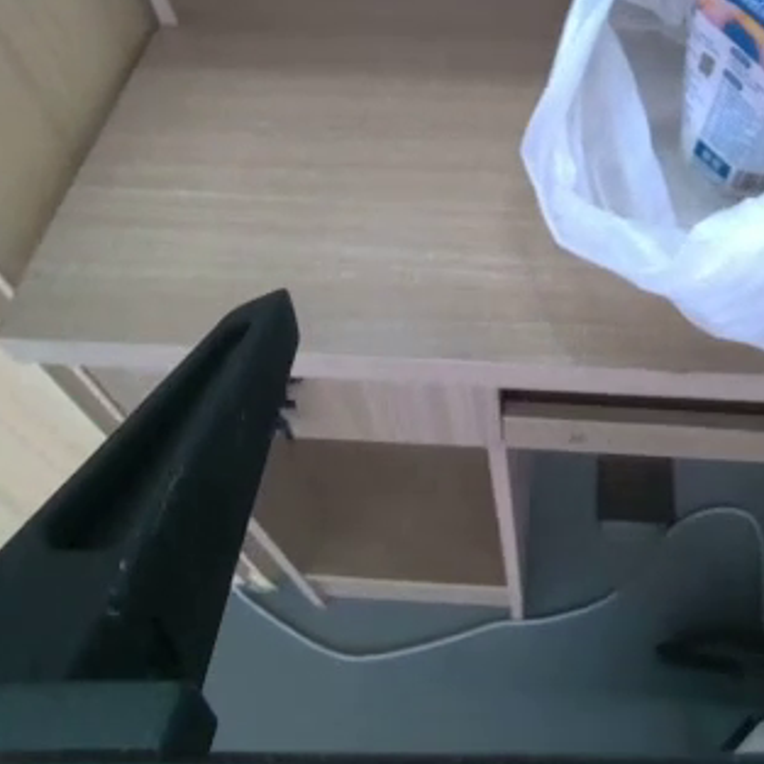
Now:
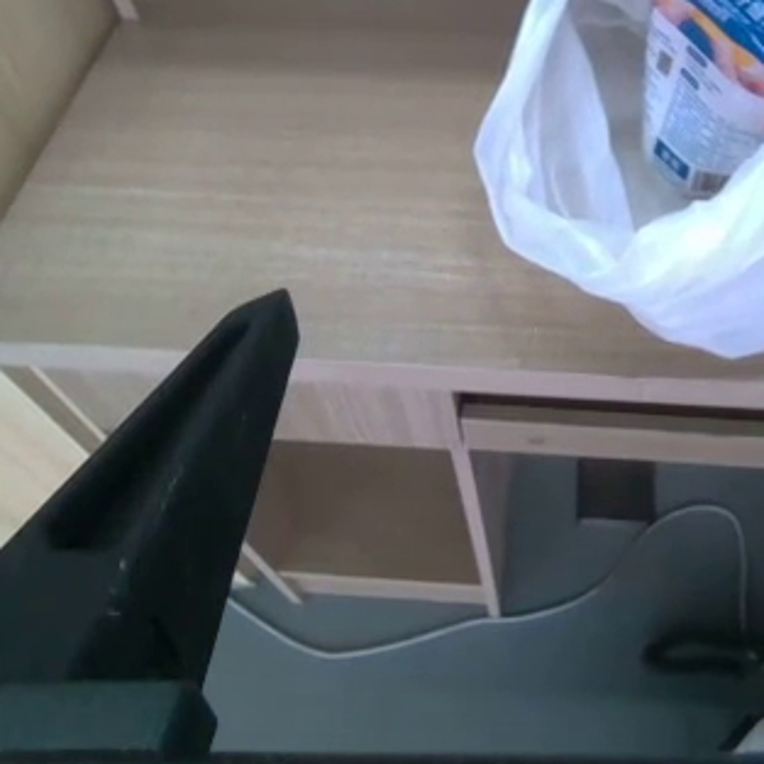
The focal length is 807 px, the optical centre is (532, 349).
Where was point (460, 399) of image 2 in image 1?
[504, 396]
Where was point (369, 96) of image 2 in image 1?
[409, 99]
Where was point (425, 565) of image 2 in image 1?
[450, 566]
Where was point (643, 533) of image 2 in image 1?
[663, 535]
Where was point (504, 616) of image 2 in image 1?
[525, 618]
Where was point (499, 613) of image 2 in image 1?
[521, 616]
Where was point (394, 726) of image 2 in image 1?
[418, 728]
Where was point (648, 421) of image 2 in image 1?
[689, 417]
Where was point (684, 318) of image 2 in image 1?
[734, 314]
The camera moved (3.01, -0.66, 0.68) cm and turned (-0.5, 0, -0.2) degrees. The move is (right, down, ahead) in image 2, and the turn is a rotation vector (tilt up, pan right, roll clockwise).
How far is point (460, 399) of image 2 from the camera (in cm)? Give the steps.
Match in image 1: (504, 396)
Lens distortion: small
With the camera's turn undone = (504, 396) rotated by (0.5, 0, 0.2) degrees = (504, 389)
Shift in x = 504 - 460 = 44 px
Pixels from centre = 504 - 532 = -28 px
Depth = (focal length · move right - pixels from centre · move ahead) / shift = (807 · 3.01 - (-28) · 0.68) / 44 = (2429.07 - (-19.04)) / 44 = 2448.11 / 44 = 55.6 cm
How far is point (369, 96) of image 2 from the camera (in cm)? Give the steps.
Match in image 1: (409, 99)
Lens distortion: small
With the camera's turn undone = (409, 99) rotated by (0.5, 0, 0.2) degrees = (410, 91)
Shift in x = 410 - 369 = 41 px
Pixels from centre = 410 - 532 = -122 px
Depth = (focal length · move right - pixels from centre · move ahead) / shift = (807 · 3.01 - (-122) · 0.68) / 41 = (2429.07 - (-82.96)) / 41 = 2512.03 / 41 = 61.3 cm
